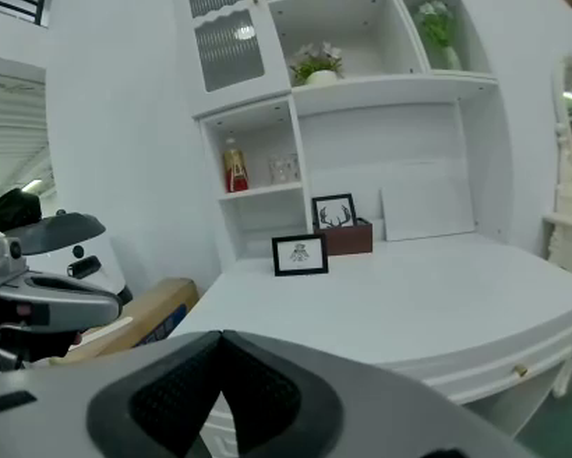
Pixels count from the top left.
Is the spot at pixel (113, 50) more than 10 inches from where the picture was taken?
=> Yes.
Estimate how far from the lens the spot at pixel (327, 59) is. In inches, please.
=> 23.3 inches.
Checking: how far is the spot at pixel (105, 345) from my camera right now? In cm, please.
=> 39.5 centimetres.
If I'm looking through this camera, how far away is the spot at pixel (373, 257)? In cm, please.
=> 68.0 centimetres.
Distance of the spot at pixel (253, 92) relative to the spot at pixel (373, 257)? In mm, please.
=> 606 millimetres.
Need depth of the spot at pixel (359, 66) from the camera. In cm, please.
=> 70.4 centimetres.
